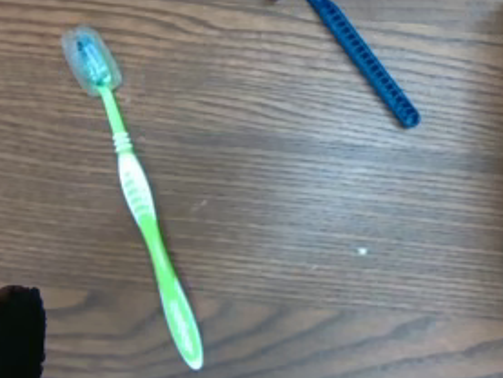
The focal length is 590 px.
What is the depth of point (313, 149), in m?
0.33
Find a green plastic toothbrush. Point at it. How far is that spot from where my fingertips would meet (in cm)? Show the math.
Where the fingertips would meet: pixel (315, 321), depth: about 9.5 cm
Green plastic toothbrush: pixel (88, 53), depth: about 30.2 cm
Forward = object depth - fingertip depth = 30.2 - 9.5 = 20.7 cm
Right of the fingertips: about -11.9 cm
Down from the fingertips: about -6.4 cm
Total distance = sqrt(forward^2 + right^2 + down^2) = sqrt(20.7^2 + (-11.9)^2 + (-6.4)^2) = 24.7 cm
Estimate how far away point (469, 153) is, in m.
0.34
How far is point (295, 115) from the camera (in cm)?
33.1
